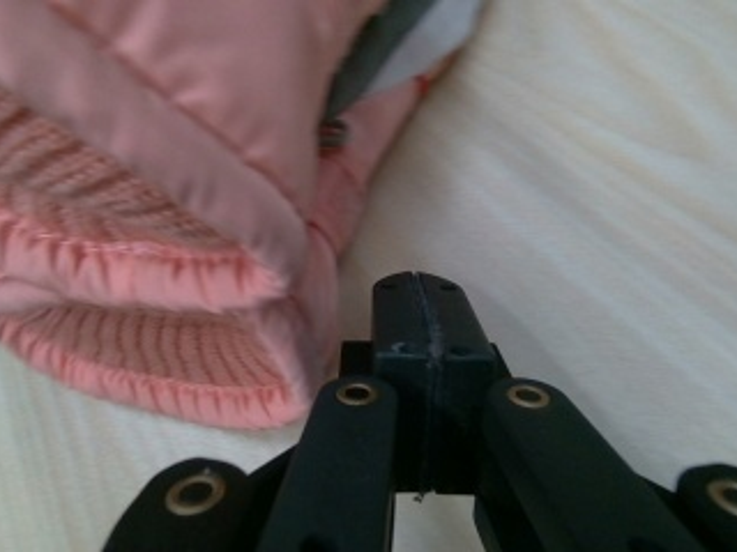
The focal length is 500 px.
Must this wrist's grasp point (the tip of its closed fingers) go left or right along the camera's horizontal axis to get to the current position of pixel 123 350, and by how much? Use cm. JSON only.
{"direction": "left", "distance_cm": 6.2}

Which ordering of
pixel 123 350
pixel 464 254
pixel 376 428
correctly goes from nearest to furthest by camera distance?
pixel 376 428, pixel 123 350, pixel 464 254

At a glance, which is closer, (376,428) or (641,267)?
(376,428)

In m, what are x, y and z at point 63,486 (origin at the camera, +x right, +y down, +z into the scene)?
(-0.079, 0.054, 0.128)

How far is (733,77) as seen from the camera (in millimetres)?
138

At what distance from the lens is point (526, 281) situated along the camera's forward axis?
12.7cm

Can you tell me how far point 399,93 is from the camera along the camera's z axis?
14.3 cm

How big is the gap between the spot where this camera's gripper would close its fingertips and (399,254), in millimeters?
27

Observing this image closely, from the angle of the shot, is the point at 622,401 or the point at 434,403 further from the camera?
the point at 622,401

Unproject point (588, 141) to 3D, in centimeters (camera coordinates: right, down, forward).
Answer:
(6.1, -3.7, 13.9)

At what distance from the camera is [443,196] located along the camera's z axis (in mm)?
141

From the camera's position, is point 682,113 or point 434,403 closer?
point 434,403

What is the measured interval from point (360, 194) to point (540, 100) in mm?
61

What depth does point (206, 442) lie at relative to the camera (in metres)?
0.106

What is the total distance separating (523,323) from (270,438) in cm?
6.5

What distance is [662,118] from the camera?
13.8 cm

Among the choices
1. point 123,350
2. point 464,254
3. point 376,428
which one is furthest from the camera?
point 464,254

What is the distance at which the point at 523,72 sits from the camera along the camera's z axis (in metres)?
0.153

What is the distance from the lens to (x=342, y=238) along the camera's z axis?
131 millimetres

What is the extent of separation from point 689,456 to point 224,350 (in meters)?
0.100

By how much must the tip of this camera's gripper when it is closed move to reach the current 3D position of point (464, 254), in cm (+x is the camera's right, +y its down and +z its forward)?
(1.8, -1.2, 2.0)

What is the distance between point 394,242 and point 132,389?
76mm

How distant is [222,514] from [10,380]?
128 millimetres

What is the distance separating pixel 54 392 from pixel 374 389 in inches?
4.52

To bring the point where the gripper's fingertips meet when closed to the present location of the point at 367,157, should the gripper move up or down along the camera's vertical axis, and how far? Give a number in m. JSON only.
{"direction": "up", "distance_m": 0.039}

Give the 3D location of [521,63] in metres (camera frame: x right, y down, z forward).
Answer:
(0.047, -0.066, 0.154)

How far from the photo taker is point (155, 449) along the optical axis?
12.5 centimetres
